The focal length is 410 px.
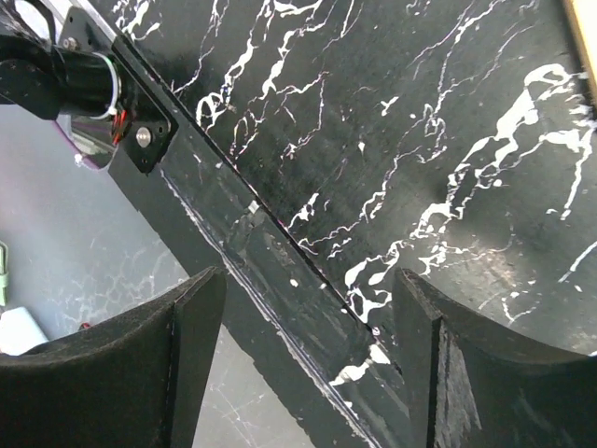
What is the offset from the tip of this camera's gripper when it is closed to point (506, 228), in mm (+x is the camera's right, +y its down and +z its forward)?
(131, -17, 100)

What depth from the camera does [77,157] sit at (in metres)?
0.498

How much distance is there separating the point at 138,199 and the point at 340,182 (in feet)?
0.798

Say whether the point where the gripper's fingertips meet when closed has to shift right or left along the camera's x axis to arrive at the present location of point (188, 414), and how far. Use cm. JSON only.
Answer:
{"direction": "left", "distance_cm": 3.2}

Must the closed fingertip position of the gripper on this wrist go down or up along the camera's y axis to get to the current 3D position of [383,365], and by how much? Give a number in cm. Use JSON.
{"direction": "down", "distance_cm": 9.2}

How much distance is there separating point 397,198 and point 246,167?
0.458 feet

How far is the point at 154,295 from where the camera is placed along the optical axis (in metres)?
0.456

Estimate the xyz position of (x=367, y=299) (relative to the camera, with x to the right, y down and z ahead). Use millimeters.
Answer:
(54, 58, 312)

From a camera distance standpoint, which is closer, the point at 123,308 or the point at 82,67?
the point at 82,67

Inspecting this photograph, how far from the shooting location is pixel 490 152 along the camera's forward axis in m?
0.249

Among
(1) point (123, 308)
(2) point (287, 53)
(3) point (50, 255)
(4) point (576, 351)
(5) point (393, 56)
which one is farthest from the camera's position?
(3) point (50, 255)

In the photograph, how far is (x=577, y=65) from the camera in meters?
0.217

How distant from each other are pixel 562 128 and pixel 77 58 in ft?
1.329

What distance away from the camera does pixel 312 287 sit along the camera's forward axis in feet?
1.117

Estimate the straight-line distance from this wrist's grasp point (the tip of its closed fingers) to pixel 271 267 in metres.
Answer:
0.215

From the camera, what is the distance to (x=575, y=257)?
0.231 meters

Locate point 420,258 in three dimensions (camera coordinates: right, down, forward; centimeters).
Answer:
(8.7, 2.4, 28.3)

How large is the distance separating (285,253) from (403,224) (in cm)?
11.1

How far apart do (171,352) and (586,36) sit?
10.00 inches

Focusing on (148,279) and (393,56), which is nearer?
(393,56)

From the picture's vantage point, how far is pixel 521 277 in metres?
0.249

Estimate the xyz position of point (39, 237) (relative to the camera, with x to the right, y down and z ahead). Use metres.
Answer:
(-0.354, 0.019, 0.577)

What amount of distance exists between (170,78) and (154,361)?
360 mm

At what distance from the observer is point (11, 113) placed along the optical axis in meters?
0.567

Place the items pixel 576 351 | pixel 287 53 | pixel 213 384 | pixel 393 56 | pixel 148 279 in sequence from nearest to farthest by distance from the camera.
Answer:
pixel 576 351, pixel 393 56, pixel 287 53, pixel 213 384, pixel 148 279

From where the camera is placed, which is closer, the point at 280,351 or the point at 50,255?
the point at 280,351

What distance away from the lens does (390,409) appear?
31.6cm
